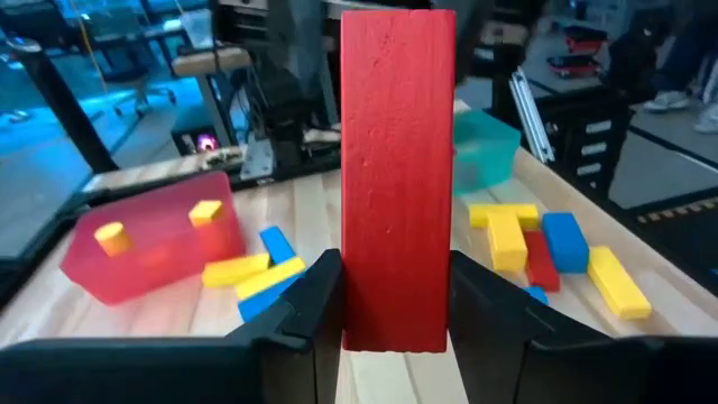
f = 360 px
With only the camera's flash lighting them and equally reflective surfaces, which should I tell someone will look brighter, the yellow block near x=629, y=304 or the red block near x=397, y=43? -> the red block
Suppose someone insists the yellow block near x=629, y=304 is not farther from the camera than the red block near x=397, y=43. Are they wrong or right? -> wrong
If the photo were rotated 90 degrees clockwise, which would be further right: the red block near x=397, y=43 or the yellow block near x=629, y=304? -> the red block
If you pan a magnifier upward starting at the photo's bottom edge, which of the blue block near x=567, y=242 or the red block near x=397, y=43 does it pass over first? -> the blue block
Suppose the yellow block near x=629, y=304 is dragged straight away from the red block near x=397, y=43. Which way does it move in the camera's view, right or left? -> right
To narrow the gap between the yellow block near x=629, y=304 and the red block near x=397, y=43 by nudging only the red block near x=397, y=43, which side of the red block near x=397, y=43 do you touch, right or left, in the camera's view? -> left
